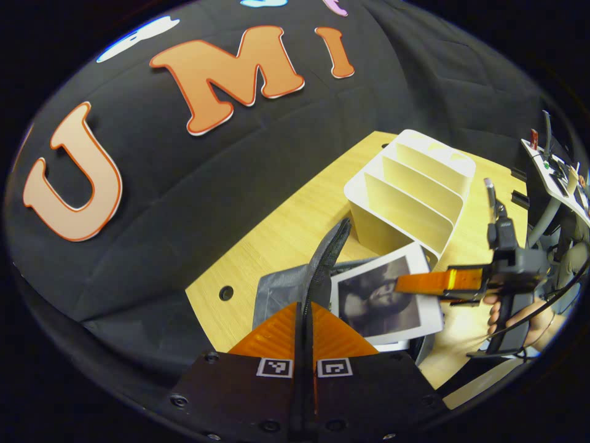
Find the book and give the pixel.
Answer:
(383, 301)

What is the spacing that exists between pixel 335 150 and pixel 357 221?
0.452 metres

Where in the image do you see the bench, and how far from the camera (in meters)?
(287, 227), 0.621 meters

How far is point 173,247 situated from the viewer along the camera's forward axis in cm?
45.9

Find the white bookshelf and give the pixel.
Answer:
(407, 191)

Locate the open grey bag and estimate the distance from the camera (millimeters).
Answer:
[281,289], 432 millimeters

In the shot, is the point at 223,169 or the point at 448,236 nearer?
the point at 448,236

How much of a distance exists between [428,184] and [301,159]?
413 mm

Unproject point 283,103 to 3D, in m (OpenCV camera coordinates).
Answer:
(-0.035, -0.375, 0.459)

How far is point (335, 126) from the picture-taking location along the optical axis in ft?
2.160

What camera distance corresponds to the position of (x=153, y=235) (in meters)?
0.396

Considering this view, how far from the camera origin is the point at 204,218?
0.492m

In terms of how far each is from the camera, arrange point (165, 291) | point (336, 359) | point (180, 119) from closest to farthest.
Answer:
point (336, 359) < point (180, 119) < point (165, 291)

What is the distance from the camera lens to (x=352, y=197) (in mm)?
399

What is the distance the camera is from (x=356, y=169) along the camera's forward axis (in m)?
0.712

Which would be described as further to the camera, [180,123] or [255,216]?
[255,216]

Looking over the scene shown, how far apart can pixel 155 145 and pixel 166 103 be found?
0.104m

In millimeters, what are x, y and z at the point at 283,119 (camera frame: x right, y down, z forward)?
(-34, -330, 493)

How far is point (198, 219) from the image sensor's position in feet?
1.574

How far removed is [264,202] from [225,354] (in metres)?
0.586

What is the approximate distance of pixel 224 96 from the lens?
340 millimetres
